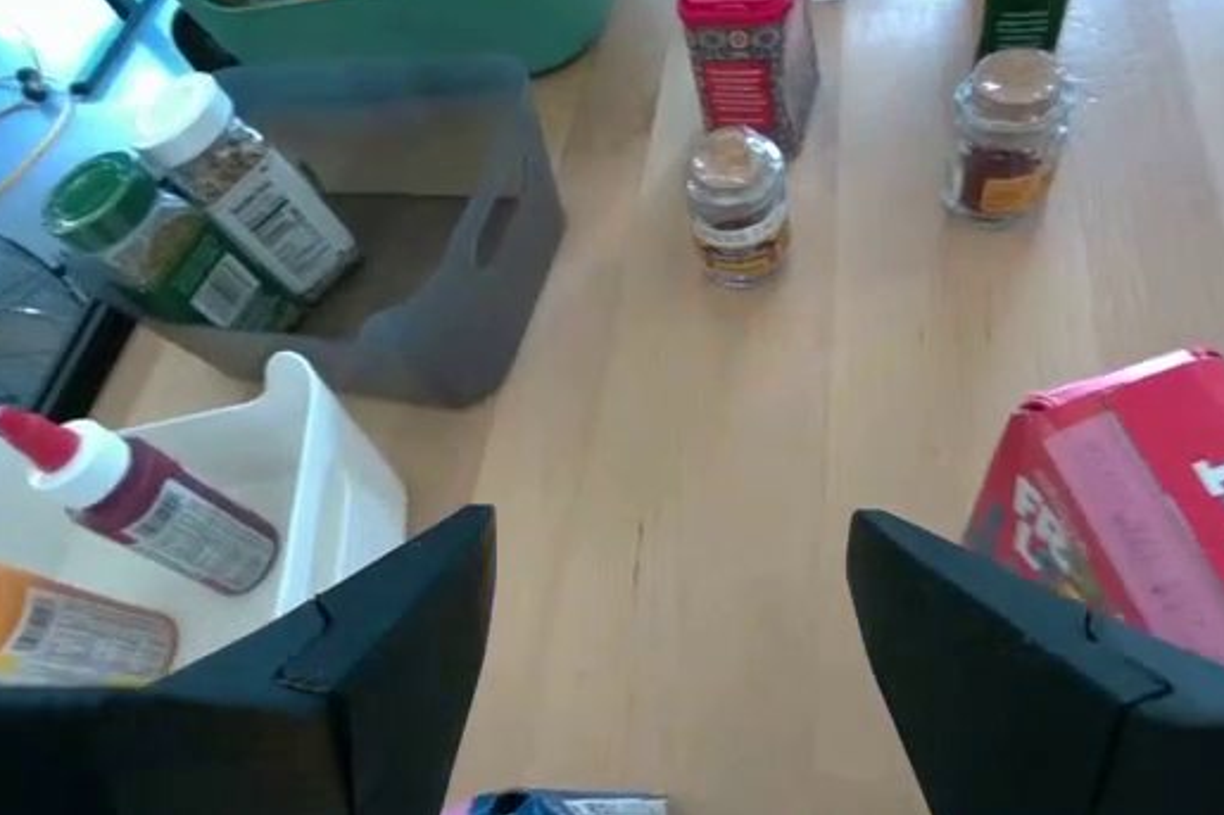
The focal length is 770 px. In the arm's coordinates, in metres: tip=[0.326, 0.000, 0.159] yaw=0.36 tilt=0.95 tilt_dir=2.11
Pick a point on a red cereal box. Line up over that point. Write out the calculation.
Red cereal box: at (1163, 542)
Going straight down, the gripper lands at: (761, 744)
Offset right in the image ~ 0.078 m
Offset up in the image ~ 0.007 m
Image right, in the arm's axes = (cos(yaw), sin(yaw)) = (cos(0.36), sin(0.36)) = (0.936, 0.352)
Image up, in the arm's axes = (-sin(yaw), cos(yaw)) = (-0.352, 0.936)
Move = offset right * image right + offset up * image up = 0.078 * (0.936, 0.352) + 0.007 * (-0.352, 0.936) = (0.071, 0.034) m
Target = tip + move = (0.326, 0.000) + (0.071, 0.034) = (0.397, 0.034) m
Distance to move = sqrt(0.071**2 + 0.034**2) = 0.079 m
Lined up before moving (within 0.02 m)? 0.079 >= 0.02, so no
